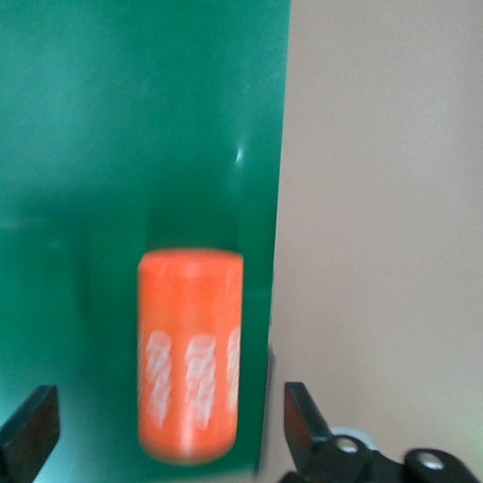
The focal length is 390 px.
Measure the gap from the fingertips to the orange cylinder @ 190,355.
0.8 in

